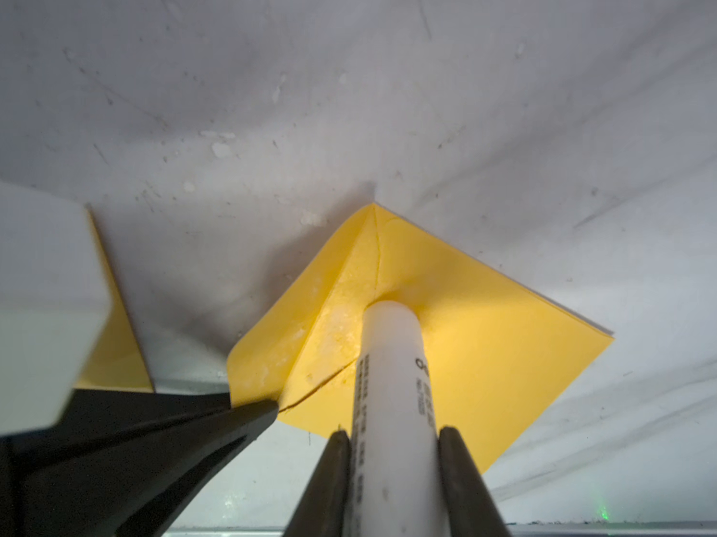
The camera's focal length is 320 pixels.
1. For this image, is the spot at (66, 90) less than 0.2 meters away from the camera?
Yes.
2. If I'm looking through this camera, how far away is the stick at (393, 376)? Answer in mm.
96 millimeters.
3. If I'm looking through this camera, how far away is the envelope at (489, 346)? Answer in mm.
131 millimeters.
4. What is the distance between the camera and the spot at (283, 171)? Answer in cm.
11.3 centimeters.
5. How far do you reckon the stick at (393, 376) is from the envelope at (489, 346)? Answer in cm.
5.7 centimeters.
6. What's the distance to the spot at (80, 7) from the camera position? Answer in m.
0.100 meters.
